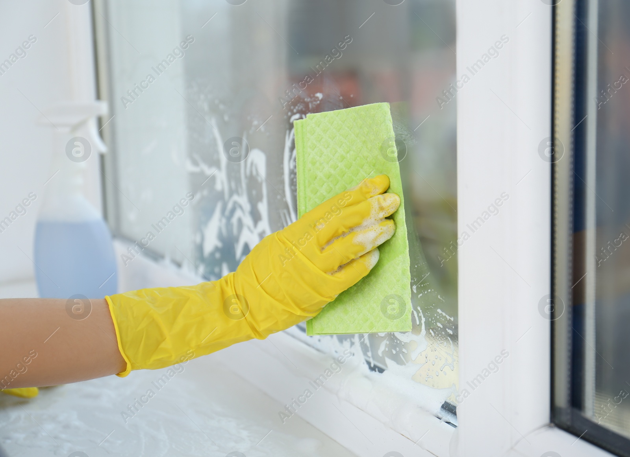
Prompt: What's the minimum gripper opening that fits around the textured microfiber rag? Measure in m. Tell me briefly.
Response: Looks like 0.091 m.

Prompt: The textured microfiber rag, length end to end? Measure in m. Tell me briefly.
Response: close to 0.195 m

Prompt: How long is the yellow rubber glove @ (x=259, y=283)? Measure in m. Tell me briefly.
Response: It's 0.273 m long.

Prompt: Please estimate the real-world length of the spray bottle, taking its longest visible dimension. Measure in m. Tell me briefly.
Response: Probably 0.261 m.

